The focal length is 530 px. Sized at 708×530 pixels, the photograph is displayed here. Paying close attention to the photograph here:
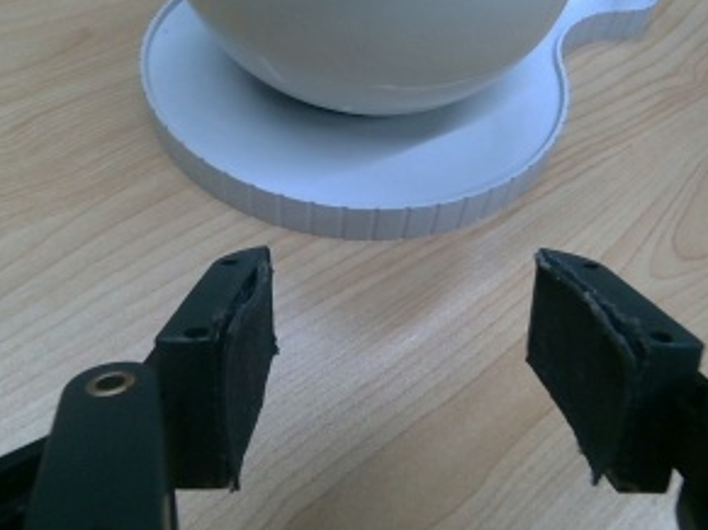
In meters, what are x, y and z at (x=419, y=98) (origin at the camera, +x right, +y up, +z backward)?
(0.020, 0.052, -0.163)

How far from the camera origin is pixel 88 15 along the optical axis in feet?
0.745

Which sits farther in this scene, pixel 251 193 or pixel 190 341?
pixel 251 193

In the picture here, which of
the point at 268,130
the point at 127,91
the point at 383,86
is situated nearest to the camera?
the point at 383,86

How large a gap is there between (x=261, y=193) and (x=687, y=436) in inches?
5.09

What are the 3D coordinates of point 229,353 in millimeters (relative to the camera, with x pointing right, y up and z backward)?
(-17, -12, -74)

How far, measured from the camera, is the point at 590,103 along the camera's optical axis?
0.227 meters

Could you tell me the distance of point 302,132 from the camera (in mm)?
181

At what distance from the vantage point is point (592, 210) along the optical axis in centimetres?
19.2

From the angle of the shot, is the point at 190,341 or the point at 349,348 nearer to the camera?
the point at 190,341

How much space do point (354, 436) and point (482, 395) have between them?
38 mm

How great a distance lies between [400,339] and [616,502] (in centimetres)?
7.0

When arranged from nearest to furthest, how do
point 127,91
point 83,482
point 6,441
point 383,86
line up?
1. point 83,482
2. point 6,441
3. point 383,86
4. point 127,91

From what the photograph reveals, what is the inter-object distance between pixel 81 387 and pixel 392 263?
0.115m

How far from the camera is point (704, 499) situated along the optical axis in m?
0.065

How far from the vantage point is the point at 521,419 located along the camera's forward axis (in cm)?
14.5

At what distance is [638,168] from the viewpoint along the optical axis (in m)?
0.206

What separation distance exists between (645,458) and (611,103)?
0.644 ft

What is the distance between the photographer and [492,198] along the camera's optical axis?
0.180m

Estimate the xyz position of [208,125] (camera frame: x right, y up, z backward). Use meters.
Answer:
(-0.050, 0.048, -0.179)

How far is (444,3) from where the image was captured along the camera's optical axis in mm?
134

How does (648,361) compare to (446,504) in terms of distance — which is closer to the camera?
(648,361)
